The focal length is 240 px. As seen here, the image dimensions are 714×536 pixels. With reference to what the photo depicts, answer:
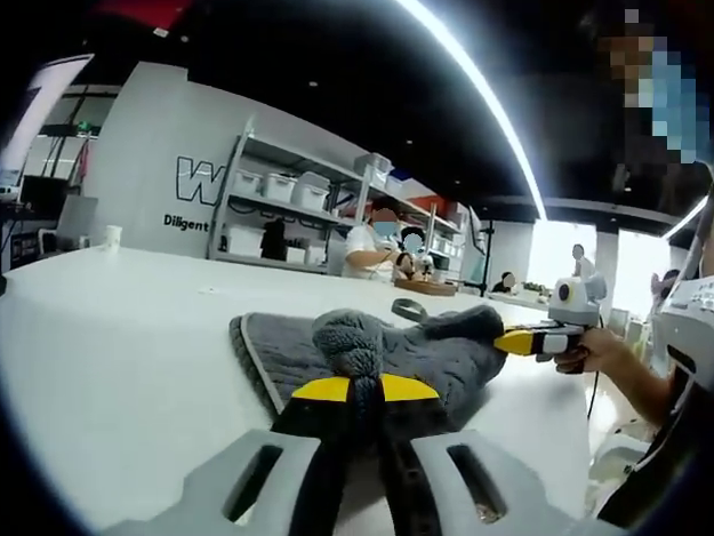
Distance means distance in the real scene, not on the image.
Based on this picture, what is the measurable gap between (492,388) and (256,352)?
0.853 feet

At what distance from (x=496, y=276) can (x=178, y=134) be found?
626.4cm

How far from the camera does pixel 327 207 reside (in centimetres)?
326.9

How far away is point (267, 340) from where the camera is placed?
0.24m

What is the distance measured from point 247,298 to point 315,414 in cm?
42.8

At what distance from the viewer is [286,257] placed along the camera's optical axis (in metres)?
2.62

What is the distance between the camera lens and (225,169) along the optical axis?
7.439 feet

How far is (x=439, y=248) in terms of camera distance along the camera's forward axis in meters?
4.18

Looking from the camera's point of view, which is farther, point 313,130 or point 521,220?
point 521,220

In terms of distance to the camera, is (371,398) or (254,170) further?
(254,170)

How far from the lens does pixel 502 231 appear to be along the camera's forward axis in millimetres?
5067

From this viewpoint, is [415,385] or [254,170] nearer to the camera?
[415,385]

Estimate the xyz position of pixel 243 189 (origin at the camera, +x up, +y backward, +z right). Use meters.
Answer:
(0.747, -2.063, -1.079)

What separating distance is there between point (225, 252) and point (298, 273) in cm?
141.0

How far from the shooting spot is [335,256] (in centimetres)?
184.0

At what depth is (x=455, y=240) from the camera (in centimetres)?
479.2

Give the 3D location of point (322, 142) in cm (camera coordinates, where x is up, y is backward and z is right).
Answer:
(171.3, -300.3, -47.6)

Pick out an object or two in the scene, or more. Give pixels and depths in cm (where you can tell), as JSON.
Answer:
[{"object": "long bright light strip", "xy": [482, 89], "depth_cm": 156.5}, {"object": "seated person", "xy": [371, 246]}, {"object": "small white cup", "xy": [113, 236]}, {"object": "worktop", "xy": [118, 336]}, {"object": "towel", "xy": [438, 354]}]
